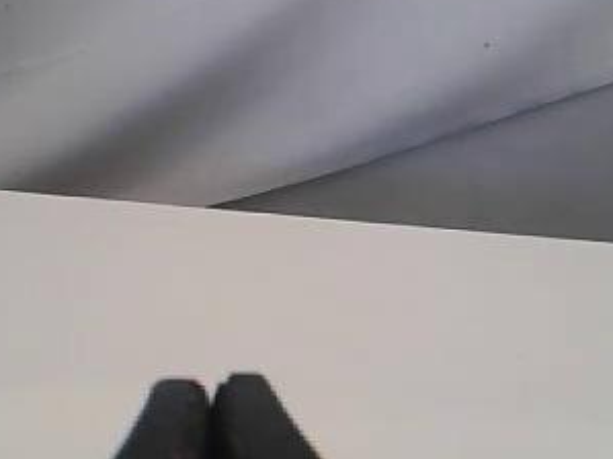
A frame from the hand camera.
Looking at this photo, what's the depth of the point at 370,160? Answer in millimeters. Estimated at 945 mm.
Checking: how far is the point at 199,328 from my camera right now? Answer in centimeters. Approximately 55.9 cm.
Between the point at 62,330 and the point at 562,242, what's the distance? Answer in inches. Around 13.7 in.
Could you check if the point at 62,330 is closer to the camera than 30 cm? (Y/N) N.
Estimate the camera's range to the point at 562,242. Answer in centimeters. The point at 562,242 sits about 70.5 cm away.
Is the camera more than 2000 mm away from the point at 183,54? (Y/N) N.
